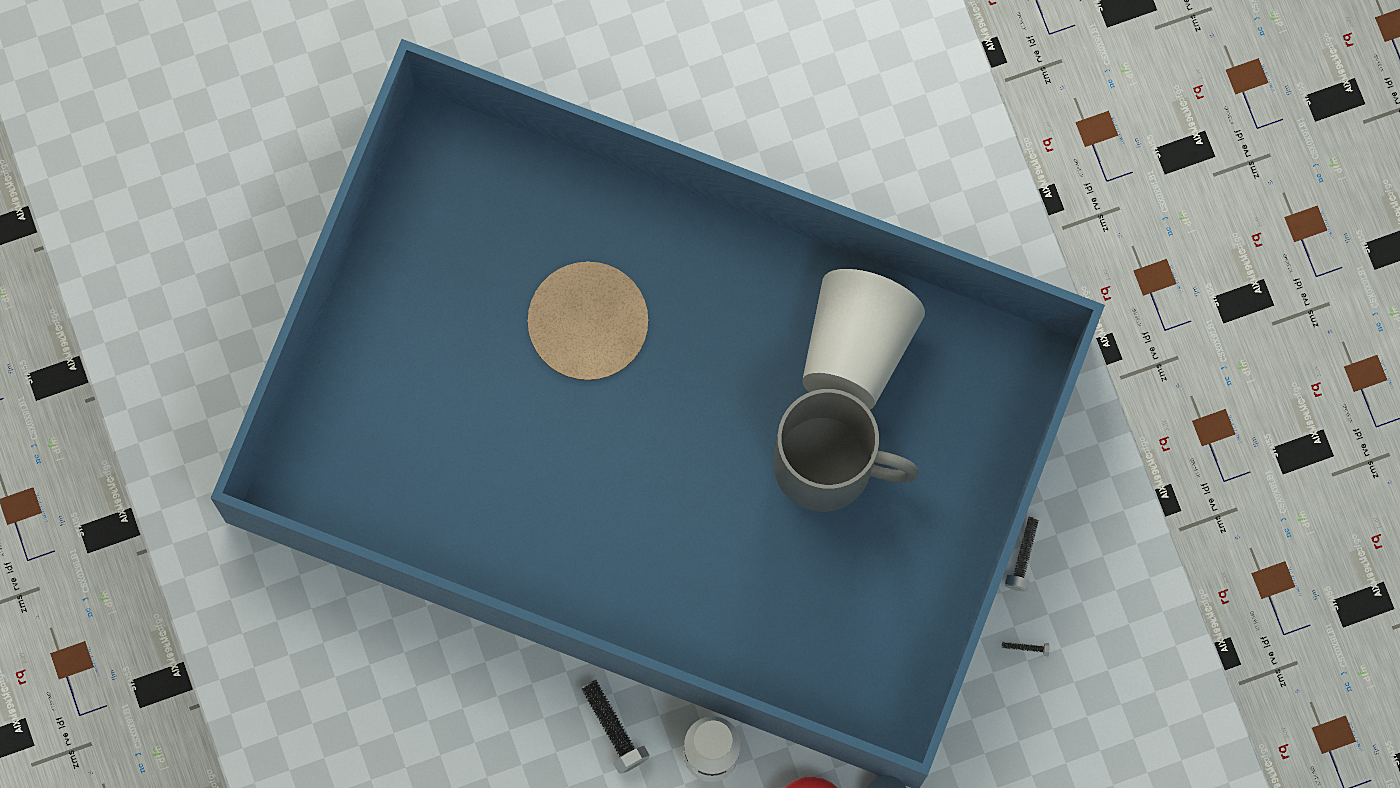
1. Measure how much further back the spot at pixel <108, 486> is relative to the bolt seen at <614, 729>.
0.80 metres.
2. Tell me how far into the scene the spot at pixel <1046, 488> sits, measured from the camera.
3.38 metres.
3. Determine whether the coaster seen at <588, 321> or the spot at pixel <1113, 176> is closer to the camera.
The coaster seen at <588, 321>.
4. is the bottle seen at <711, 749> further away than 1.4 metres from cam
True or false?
True.
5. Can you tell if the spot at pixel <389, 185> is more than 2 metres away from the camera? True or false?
True.
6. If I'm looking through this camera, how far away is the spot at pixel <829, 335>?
3.32 metres.
